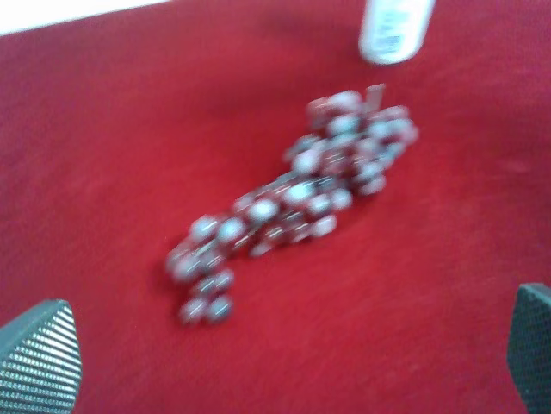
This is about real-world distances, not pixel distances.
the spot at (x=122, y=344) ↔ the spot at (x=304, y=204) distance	168 millimetres
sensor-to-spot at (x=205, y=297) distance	385 millimetres
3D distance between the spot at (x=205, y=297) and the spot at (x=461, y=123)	292 millimetres
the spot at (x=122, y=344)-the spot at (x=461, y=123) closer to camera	the spot at (x=122, y=344)
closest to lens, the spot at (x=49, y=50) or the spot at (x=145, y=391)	the spot at (x=145, y=391)
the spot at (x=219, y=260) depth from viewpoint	395 millimetres
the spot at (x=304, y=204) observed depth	391 millimetres
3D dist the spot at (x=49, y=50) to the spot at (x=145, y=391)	378 millimetres
